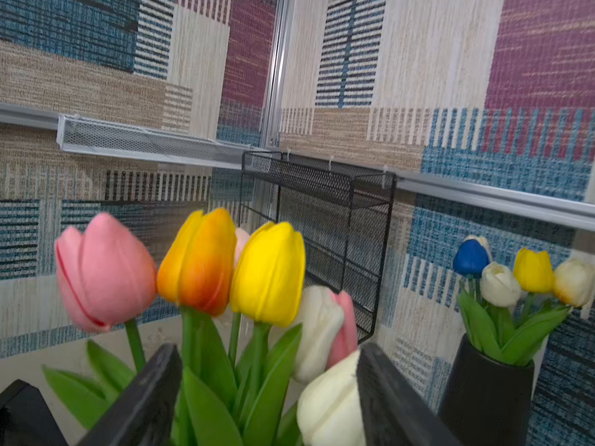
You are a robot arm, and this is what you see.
Facing the camera, which way do I nudge the black vase so it gets nearer the yellow tulip seen at column 269, row 277, my right or left? Answer: right
Going straight to the black vase from the yellow tulip seen at column 269, row 277, does the wrist move toward the image's right or left side? Answer: right
Working left-to-right across the frame, which of the pink tulip seen at column 105, row 265 and the leaf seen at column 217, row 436 gets handled last, the leaf or the pink tulip seen at column 105, row 265? Answer: the leaf
If this image were displayed mirrored, would the pink tulip seen at column 105, row 265 show up on the left or right half? Answer: right
